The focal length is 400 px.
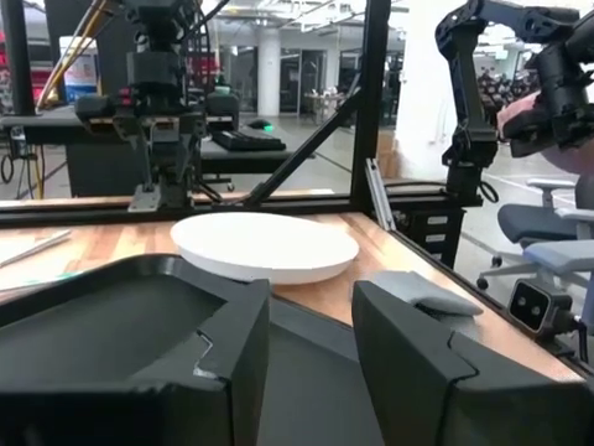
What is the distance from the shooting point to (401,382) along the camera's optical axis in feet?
0.25

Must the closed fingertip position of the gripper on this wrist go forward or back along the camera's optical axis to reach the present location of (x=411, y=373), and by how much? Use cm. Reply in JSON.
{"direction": "back", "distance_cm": 3.8}

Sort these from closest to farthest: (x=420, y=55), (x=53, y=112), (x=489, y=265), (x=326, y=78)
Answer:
(x=53, y=112) < (x=489, y=265) < (x=420, y=55) < (x=326, y=78)

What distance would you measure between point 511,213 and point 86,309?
211.5cm

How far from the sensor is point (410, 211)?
0.82m

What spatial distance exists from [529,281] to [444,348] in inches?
16.74

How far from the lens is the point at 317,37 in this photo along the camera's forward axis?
4.37 meters

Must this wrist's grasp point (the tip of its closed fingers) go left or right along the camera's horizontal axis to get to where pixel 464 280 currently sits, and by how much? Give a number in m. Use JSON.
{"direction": "right", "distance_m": 0.220}

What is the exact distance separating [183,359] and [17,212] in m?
0.77

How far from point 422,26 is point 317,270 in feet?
12.07

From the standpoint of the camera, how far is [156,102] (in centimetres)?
48.8

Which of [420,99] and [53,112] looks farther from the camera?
[420,99]

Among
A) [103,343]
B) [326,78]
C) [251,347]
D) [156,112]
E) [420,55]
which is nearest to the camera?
[251,347]

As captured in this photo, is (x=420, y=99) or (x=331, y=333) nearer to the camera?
(x=331, y=333)

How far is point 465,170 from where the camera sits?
84.5 centimetres

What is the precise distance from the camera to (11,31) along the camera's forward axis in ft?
2.92

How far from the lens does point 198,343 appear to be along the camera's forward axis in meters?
0.07

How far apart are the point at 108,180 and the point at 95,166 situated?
0.12 meters

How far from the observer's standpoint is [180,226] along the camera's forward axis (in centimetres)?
59.0

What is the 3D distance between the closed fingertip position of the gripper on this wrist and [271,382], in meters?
0.26

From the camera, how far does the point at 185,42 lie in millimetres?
491

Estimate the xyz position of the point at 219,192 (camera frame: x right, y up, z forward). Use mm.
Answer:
(-152, 59, 778)

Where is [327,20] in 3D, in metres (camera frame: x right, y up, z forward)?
(0.320, 2.167, 4.319)

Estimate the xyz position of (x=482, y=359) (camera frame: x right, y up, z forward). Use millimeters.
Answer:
(29, -22, 65)

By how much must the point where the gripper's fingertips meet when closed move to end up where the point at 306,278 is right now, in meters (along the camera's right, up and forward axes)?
(0.006, -0.046, 0.369)

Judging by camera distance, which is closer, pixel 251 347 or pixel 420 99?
pixel 251 347

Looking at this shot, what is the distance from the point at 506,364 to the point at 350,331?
0.33 meters
